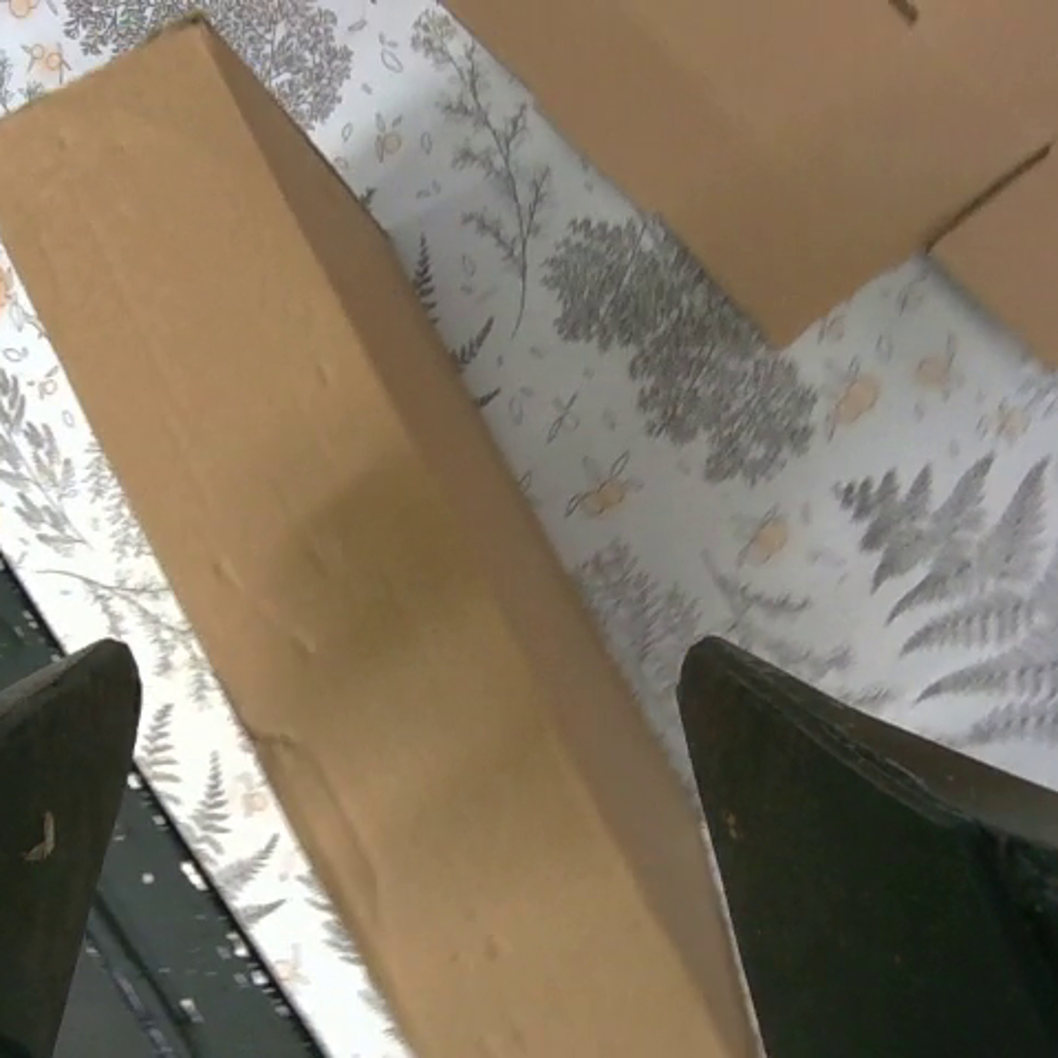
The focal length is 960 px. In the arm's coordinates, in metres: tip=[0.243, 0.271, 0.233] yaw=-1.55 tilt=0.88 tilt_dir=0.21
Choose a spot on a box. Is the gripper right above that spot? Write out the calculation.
Box: pixel (483, 799)
Where the gripper would land: (459, 626)
Error right in the image ~ 0.004 m
Error up in the image ~ -0.035 m
Image right, in the arm's axes = (cos(yaw), sin(yaw)) = (cos(-1.55), sin(-1.55)) = (0.021, -1.000)
Image up, in the arm's axes = (-sin(yaw), cos(yaw)) = (1.000, 0.021)
Move = error right * image right + error up * image up = 0.004 * (0.021, -1.000) + (-0.035) * (1.000, 0.021) = (-0.035, -0.005) m
Goal = tip + move = (0.243, 0.271) + (-0.035, -0.005) = (0.208, 0.266) m
Length of the move = sqrt((-0.035)**2 + (-0.005)**2) = 0.035 m
Lined up (within 0.02 m)? 0.035 >= 0.02, so no
